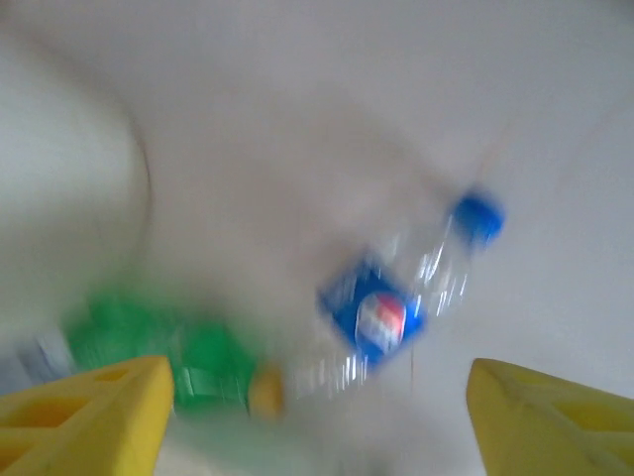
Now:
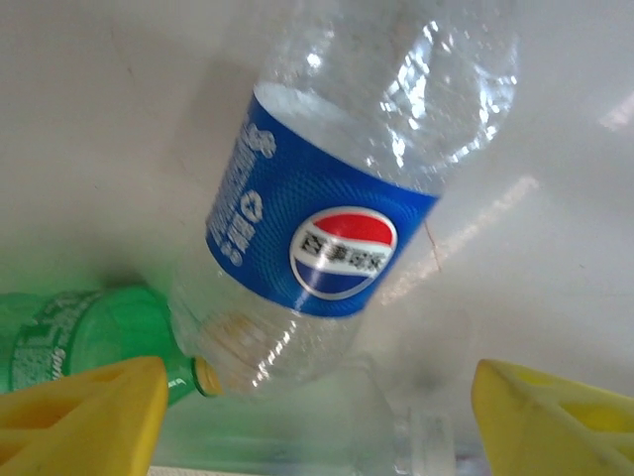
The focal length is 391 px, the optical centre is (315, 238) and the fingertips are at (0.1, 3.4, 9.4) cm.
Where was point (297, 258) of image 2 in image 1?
[361, 307]
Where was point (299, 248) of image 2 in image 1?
[364, 304]
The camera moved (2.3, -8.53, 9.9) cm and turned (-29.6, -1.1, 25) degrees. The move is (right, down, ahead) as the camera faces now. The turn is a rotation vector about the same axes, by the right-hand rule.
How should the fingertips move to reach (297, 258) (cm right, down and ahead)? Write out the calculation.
Match in image 1: (361, 307)
Lens distortion: small
Without the rotation = (361, 307) rotated by (29.6, 1.1, -25) degrees = (352, 75)
Shift in y = 75 − 258 = -183 px
Pixels from centre = 75 − 238 = -163 px
Depth = (focal length × move down − pixels from centre × move ahead) / shift = (391 × (-8.53) − (-163) × 9.9) / (-183) = (-3335.23 − (-1613.7)) / (-183) = -1721.53 / (-183) = 9.4 cm
Right of the camera = (x − centre x) × depth / focal length = (297 − 315) × 9.4 / 391 = -0.4 cm
Down from the camera = (y − centre y) × depth / focal length = (258 − 238) × 9.4 / 391 = 0.5 cm
Offset = (right, down, depth) − fingertips = (-0.4, 0.5, 9.4) − (0.1, 3.4, 9.4) = (-0.5, -2.9, 0.0) cm
Between the fingers? no
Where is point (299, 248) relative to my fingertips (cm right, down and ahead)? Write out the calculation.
Match in image 1: (364, 304)
Lens distortion: small
Without the rotation = (364, 304) rotated by (29.6, 1.1, -25) degrees = (353, 71)
Shift in y = 71 − 248 = -177 px
Pixels from centre = 71 − 238 = -167 px
Depth = (focal length × move down − pixels from centre × move ahead) / shift = (391 × (-8.53) − (-167) × 9.9) / (-177) = (-3335.23 − (-1653.3)) / (-177) = -1681.93 / (-177) = 9.5 cm
Right of the camera = (x − centre x) × depth / focal length = (299 − 315) × 9.5 / 391 = -0.4 cm
Down from the camera = (y − centre y) × depth / focal length = (248 − 238) × 9.5 / 391 = 0.2 cm
Offset = (right, down, depth) − fingertips = (-0.4, 0.2, 9.5) − (0.1, 3.4, 9.4) = (-0.5, -3.2, 0.1) cm
Between the fingers? no
